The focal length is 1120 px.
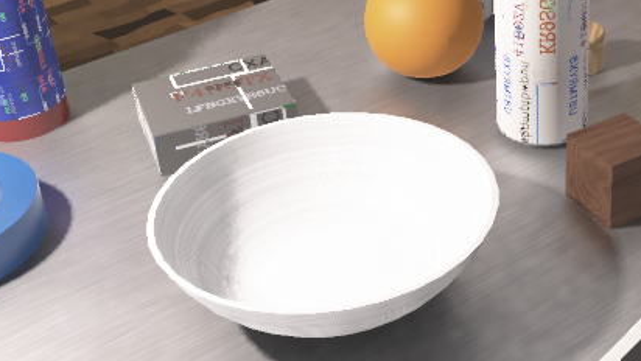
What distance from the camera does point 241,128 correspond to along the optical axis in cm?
65.7

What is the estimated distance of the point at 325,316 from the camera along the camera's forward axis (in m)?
0.47

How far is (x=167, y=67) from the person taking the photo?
0.78 meters

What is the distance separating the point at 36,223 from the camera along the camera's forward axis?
609 mm

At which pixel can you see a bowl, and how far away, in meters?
[324,221], 0.592 meters

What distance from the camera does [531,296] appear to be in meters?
0.53

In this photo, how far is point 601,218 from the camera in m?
0.57

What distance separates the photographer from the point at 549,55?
602mm
